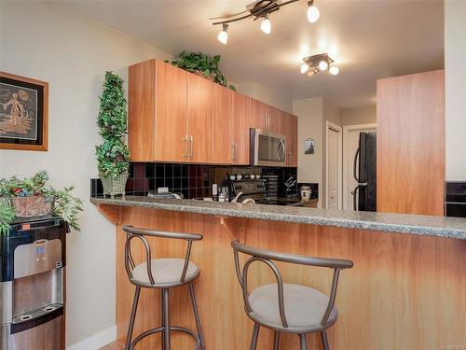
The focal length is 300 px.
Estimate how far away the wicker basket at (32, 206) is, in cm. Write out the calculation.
Edges: (13, 206), (52, 204)
Physical size ≈ 20.4 cm
Size in the image = √((52 - 13)² + (206 - 204)²) = 39 px
Depth = focal length · physical size / size in the image = 300 · 20.4 / 39 = 156.9 cm
